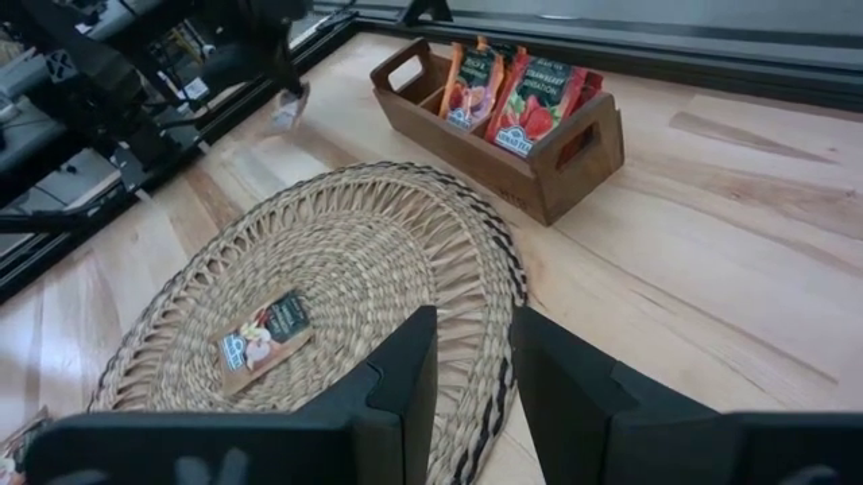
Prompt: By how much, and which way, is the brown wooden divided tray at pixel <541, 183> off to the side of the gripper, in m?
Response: 0.058 m to the right, approximately.

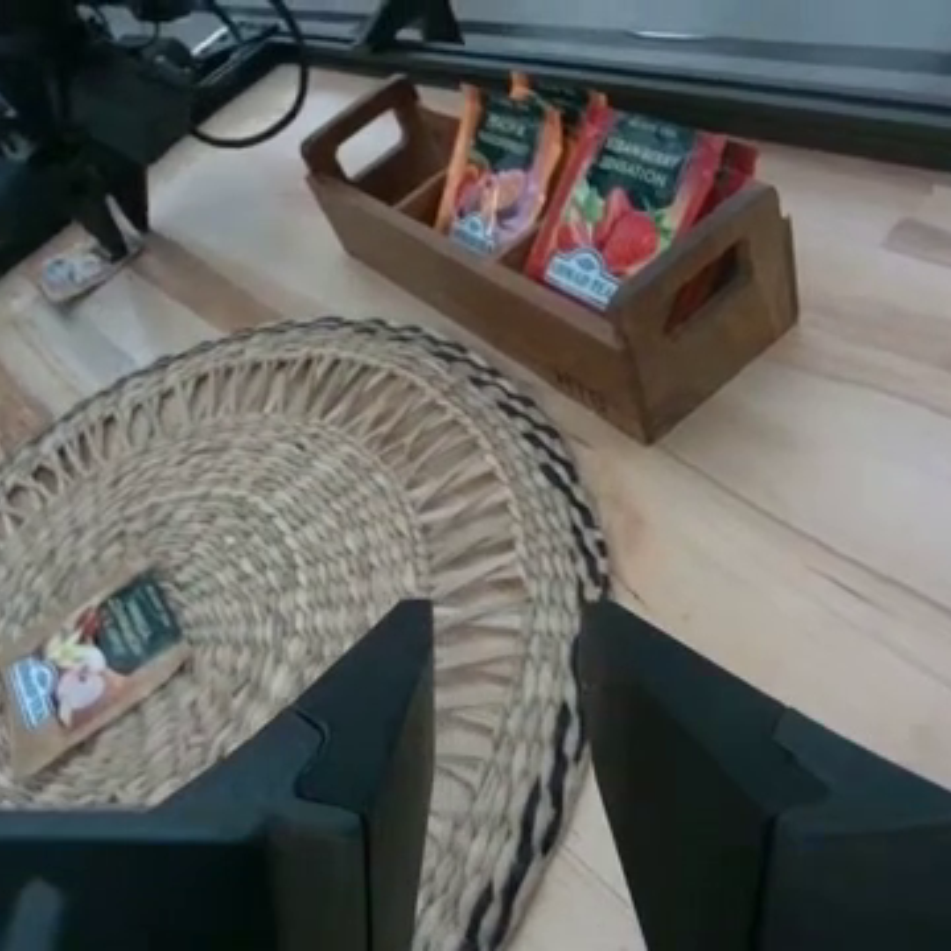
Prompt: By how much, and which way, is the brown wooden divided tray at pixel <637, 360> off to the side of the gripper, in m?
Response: 0.058 m to the right, approximately.

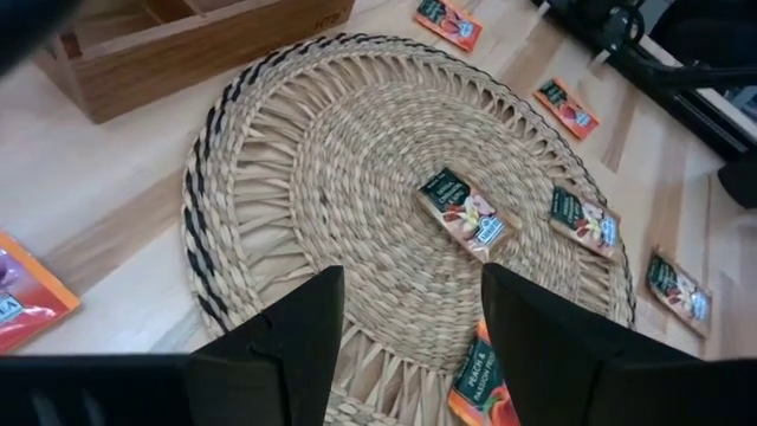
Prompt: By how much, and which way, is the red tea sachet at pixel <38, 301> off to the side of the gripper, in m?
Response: 0.174 m to the left, approximately.

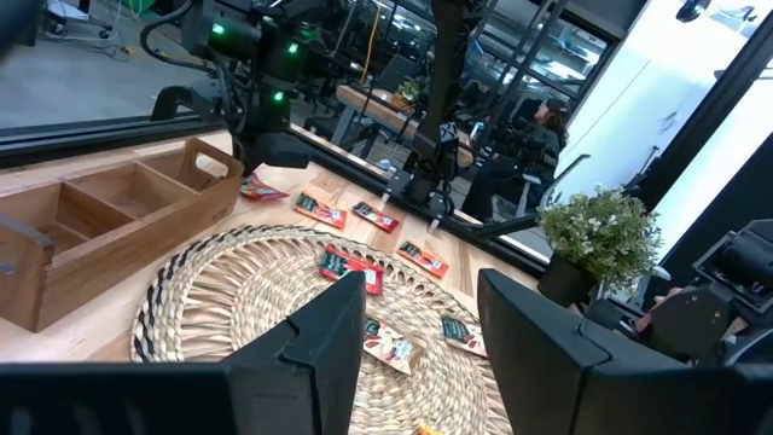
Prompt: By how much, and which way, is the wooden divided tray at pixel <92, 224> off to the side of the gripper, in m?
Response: 0.255 m to the left, approximately.

